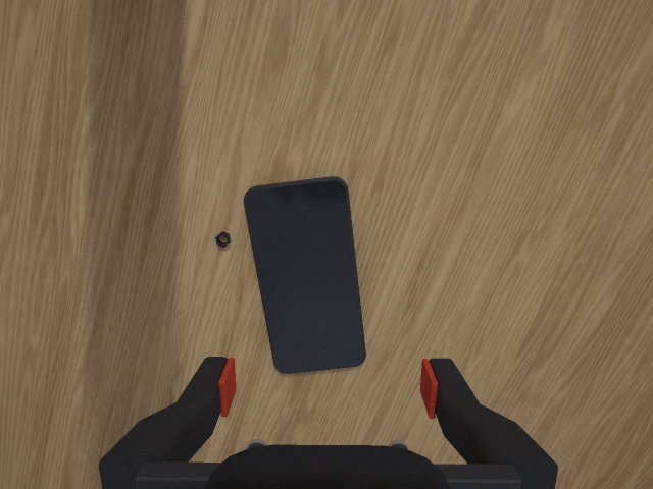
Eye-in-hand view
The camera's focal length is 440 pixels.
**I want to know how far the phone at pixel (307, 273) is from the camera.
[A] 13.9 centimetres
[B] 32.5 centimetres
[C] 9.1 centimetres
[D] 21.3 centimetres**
[B]

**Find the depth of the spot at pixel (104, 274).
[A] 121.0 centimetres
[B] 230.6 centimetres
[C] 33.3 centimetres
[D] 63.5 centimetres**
[C]

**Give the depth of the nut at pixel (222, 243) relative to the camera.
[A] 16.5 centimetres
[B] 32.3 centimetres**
[B]

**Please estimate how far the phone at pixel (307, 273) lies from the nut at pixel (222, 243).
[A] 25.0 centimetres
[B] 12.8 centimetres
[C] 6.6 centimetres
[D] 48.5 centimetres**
[C]

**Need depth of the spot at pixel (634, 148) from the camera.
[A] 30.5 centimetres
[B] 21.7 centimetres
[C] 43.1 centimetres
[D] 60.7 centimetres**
[A]

